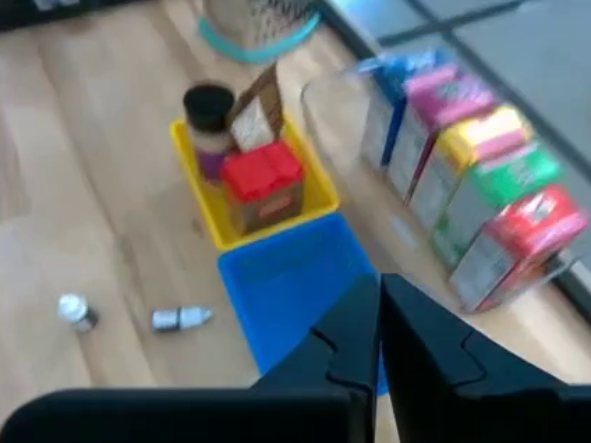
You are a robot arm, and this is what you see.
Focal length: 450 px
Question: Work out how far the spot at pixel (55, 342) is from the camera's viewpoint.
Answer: 15.5 in

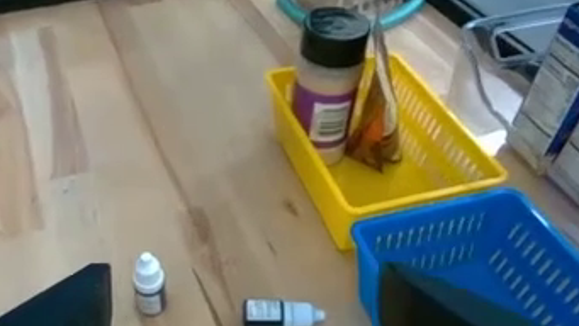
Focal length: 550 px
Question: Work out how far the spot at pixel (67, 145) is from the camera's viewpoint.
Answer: 16.9 in

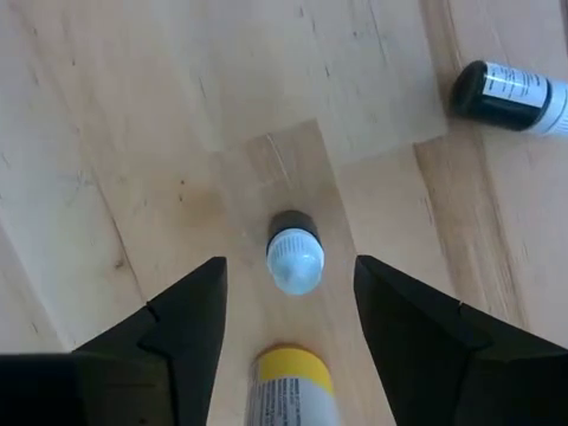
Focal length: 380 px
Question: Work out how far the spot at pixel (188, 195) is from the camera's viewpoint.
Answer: 5.8 in

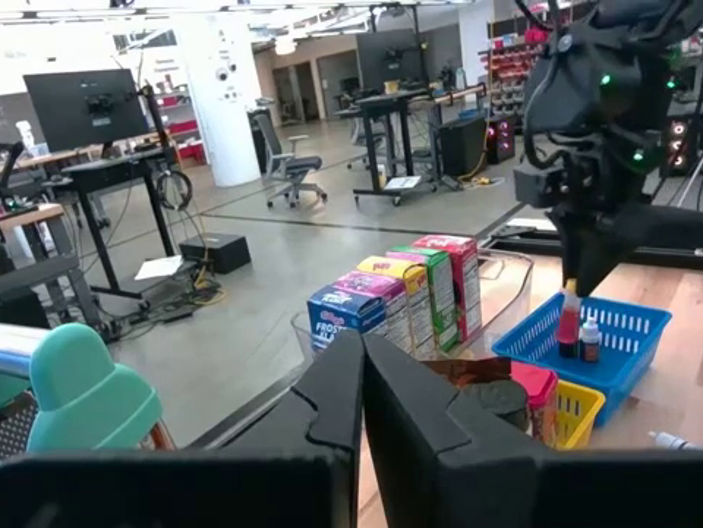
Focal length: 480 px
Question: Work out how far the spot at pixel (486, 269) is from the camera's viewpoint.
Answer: 30.1 in

